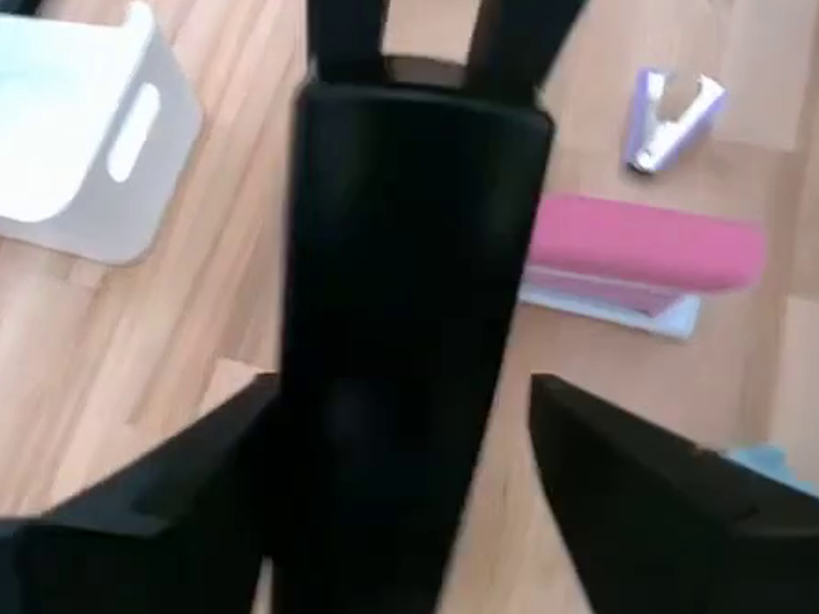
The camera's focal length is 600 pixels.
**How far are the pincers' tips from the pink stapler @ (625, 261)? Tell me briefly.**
164 mm, roughly.

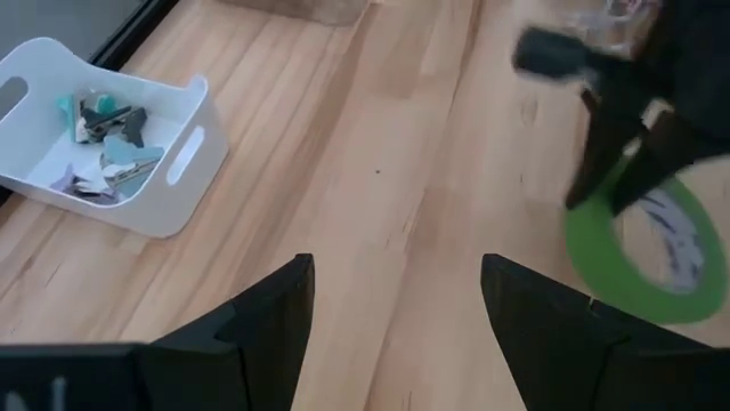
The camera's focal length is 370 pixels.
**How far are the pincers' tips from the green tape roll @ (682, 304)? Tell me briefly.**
240 mm, roughly.

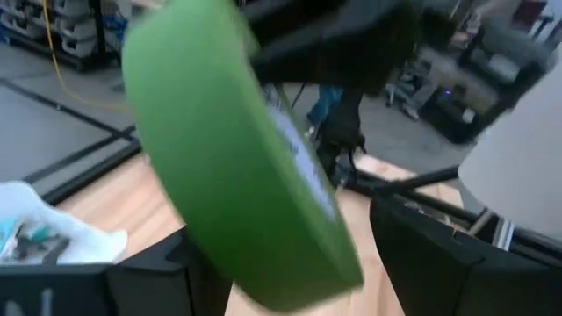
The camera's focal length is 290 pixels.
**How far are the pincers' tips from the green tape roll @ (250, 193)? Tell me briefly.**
56 mm, roughly.

